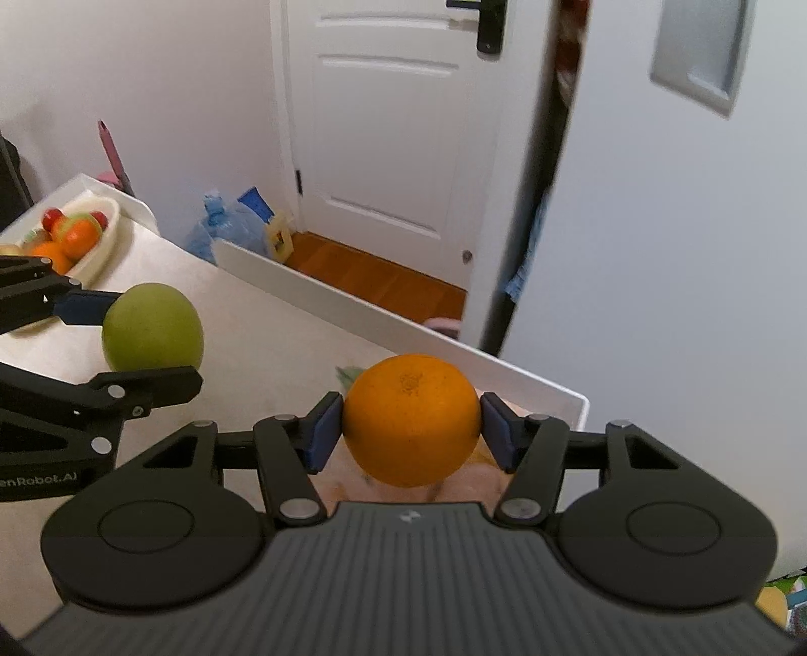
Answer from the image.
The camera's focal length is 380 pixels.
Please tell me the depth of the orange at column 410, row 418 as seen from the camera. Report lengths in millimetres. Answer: Approximately 116 millimetres.
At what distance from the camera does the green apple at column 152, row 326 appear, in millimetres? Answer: Approximately 133 millimetres.
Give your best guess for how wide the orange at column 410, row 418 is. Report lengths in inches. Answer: Approximately 1.9 inches.
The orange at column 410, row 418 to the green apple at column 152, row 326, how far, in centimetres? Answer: Approximately 11.3 centimetres.
